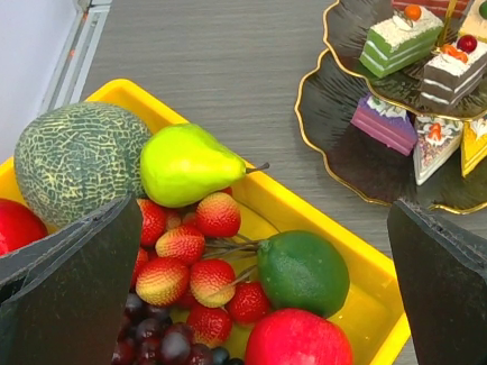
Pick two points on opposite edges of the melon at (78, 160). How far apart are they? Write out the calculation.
True size ≈ 11.3 cm
Opposite edges: (18, 183), (151, 134)
Size in the image = √((151 − 18)² + (183 − 134)²) = 142 px
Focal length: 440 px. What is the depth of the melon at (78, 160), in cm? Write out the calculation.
Depth = focal length × true size ÷ size in the image = 440 × 11.3 ÷ 142 = 35.0 cm
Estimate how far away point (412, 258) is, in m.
0.127
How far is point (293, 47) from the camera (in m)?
0.563
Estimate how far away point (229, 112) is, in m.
0.509
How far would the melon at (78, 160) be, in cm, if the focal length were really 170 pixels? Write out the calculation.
Depth = focal length × true size ÷ size in the image = 170 × 11.3 ÷ 142 = 13.5 cm
